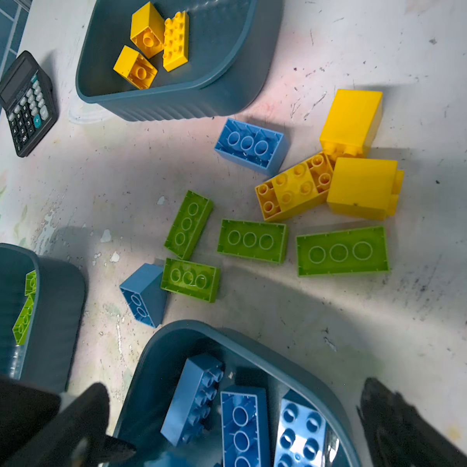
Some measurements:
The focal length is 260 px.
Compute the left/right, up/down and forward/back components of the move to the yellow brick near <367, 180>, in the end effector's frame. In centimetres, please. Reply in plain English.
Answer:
Using the gripper's own axes, the move from the fingertips to the yellow brick near <367, 180> is 9.6 cm to the right, 4.3 cm up and 11.5 cm forward.
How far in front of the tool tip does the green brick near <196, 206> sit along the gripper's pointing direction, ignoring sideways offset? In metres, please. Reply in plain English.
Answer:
Projected onto the approach axis, the distance from the fingertips to the green brick near <196, 206> comes to 0.201 m.
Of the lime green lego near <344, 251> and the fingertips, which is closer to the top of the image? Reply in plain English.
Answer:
The lime green lego near <344, 251> is closer to the top edge than the fingertips.
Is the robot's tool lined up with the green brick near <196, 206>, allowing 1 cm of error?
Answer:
no
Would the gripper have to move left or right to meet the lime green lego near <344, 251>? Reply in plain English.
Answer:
Relative to the gripper, the lime green lego near <344, 251> is on the right.
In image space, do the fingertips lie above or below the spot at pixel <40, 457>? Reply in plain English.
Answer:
In the picture, the fingertips are above the spot at pixel <40, 457>.
